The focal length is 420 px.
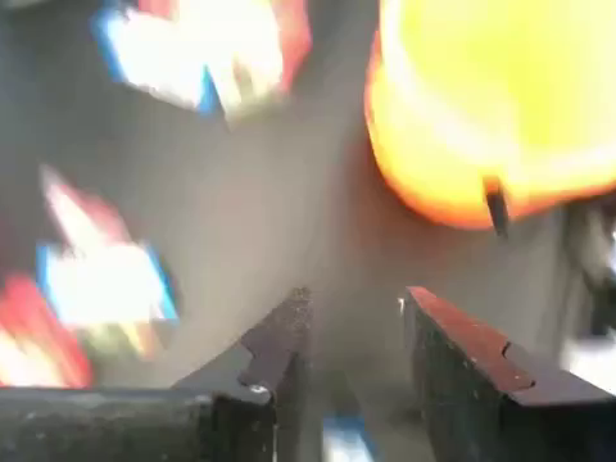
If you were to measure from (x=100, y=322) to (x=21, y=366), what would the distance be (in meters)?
0.065

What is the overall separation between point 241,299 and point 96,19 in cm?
29.1

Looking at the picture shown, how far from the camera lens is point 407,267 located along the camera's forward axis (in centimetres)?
34.1

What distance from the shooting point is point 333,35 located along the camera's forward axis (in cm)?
39.8

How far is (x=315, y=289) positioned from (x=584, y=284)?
230 millimetres

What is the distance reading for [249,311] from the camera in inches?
12.61

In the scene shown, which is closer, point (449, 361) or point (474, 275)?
point (449, 361)

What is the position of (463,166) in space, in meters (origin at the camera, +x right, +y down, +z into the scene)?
(0.091, -0.038, 0.242)

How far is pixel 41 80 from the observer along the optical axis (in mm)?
358

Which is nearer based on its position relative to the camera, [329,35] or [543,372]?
[543,372]

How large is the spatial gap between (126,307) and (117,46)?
23.6 centimetres

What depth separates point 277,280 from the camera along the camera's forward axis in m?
0.328

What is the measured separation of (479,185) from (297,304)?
19.0 centimetres

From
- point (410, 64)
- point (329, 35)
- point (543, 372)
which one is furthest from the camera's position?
point (329, 35)

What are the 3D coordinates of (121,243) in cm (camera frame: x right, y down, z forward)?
(-14.7, 1.0, 32.5)

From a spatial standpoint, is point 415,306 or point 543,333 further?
point 543,333

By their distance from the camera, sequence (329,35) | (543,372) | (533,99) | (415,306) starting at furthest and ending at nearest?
(329,35), (533,99), (415,306), (543,372)

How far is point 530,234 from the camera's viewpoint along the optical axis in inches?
14.18

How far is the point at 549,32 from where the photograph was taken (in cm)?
30.0

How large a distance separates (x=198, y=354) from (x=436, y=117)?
0.761 feet

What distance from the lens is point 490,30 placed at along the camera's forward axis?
0.321 metres

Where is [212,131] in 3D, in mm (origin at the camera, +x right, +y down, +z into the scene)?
(-82, -86, 359)

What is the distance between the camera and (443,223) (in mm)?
352
